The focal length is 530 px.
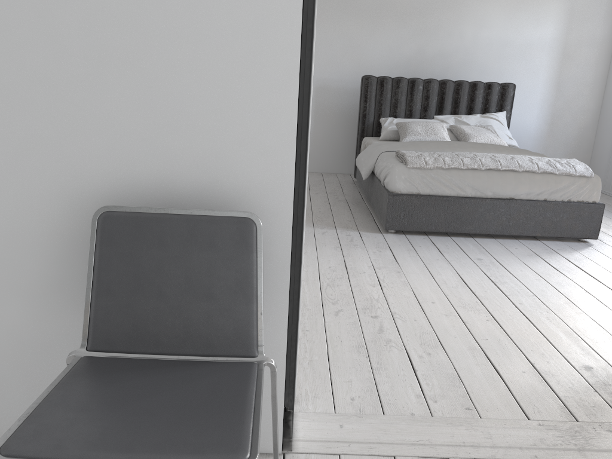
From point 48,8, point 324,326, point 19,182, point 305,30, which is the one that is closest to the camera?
point 48,8

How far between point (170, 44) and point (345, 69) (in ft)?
16.6

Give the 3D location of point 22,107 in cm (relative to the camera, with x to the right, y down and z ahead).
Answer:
(-72, -31, 134)

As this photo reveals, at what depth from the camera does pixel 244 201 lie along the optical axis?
1.42 metres

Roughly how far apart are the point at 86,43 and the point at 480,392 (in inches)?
70.1

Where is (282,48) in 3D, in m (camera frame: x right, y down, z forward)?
(-0.06, -0.44, 1.32)

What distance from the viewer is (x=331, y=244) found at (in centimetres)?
371

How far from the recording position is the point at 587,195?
3.98 metres

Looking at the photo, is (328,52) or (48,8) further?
(328,52)

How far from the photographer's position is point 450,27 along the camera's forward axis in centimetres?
602

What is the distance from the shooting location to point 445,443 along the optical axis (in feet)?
5.65

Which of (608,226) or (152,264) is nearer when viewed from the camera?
(152,264)

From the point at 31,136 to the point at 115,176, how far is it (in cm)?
23

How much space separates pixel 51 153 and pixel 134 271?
389 millimetres

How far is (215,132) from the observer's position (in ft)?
4.49

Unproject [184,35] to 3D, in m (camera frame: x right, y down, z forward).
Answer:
(-0.30, -0.47, 1.30)

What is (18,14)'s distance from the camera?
4.21 ft

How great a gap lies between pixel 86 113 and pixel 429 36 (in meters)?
5.42

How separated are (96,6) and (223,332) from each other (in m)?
0.85

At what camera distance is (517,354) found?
233cm

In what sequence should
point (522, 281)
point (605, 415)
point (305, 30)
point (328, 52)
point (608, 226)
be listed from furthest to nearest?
point (328, 52)
point (608, 226)
point (522, 281)
point (605, 415)
point (305, 30)

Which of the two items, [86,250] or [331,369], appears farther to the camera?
[331,369]

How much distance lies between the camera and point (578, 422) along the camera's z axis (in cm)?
188
